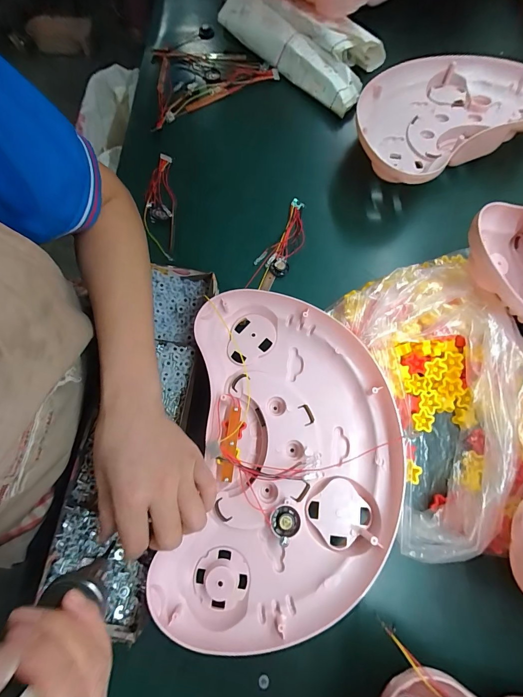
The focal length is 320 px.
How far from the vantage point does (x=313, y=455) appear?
13.51 inches

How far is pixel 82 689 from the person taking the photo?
151 mm

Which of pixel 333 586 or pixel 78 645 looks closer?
pixel 78 645

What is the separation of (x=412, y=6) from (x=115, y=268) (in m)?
0.76

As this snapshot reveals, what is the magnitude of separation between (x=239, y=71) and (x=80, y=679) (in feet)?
2.49

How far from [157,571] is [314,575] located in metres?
0.15

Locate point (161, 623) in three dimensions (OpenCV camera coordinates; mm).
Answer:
(-86, 237, 276)

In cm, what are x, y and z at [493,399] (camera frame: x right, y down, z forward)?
(25.0, 5.6, 35.3)

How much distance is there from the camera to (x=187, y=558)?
316mm

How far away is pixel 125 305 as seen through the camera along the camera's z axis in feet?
1.00

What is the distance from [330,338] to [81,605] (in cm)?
31.0

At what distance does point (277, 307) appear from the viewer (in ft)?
1.25

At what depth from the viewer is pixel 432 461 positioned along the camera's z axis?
0.39 m

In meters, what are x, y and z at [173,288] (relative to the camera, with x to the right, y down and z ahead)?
(-0.116, -0.080, 0.426)

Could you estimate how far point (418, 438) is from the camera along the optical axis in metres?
0.39

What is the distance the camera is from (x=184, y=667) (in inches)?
12.97

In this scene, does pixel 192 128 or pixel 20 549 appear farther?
pixel 192 128

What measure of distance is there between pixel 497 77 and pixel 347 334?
0.54m

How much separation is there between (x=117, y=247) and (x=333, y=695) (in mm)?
488

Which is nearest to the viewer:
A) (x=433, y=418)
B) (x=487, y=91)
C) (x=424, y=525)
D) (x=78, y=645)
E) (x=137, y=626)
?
(x=78, y=645)

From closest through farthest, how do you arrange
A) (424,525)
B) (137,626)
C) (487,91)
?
(137,626)
(424,525)
(487,91)

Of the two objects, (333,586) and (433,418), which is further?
(433,418)

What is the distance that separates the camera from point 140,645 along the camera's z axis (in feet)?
1.07
